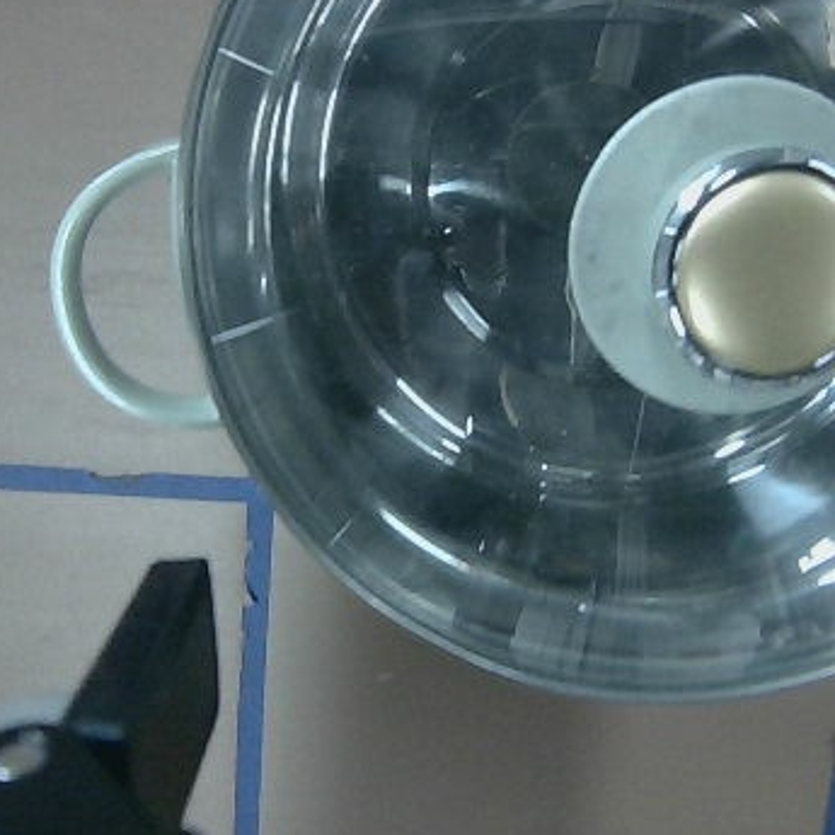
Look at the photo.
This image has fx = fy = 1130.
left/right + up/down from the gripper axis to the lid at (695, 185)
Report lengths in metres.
The gripper should go 0.028 m right and 0.051 m up.
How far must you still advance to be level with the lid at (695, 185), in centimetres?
Still 5.8 cm.
